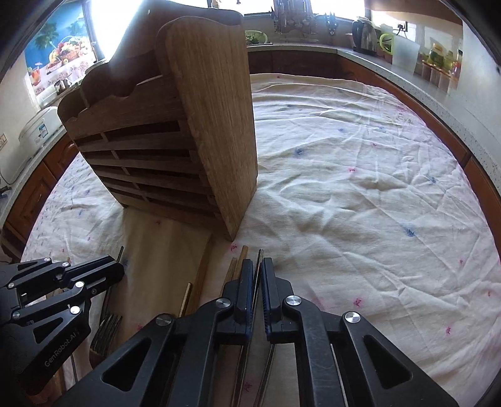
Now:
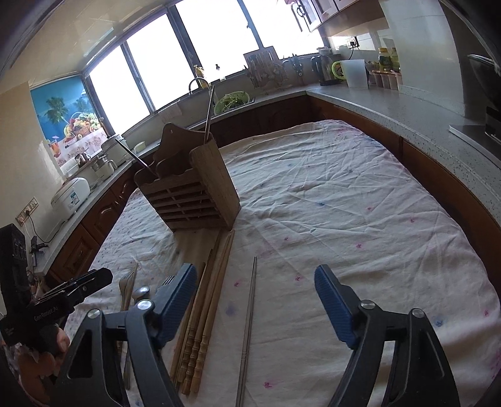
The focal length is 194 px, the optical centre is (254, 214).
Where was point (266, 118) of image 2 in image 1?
[283, 65]
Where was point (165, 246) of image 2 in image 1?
[107, 239]
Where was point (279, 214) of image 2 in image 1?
[342, 233]
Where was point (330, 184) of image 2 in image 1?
[414, 193]
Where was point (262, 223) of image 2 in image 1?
[306, 244]
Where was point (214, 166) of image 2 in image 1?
[230, 86]
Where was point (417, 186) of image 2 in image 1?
[492, 239]
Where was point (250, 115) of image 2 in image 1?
[264, 57]
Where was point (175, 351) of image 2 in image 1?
out of view
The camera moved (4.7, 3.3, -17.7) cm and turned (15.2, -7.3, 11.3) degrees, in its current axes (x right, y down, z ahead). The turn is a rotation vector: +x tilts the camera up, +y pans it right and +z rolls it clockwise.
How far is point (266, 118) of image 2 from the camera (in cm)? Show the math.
In image 1: (283, 65)
Lens distortion: too large to triangulate
Depth by eye ≈ 114.4 cm
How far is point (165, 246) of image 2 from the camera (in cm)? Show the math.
In image 1: (107, 239)
Lens distortion: too large to triangulate
Depth by eye ≈ 33.1 cm
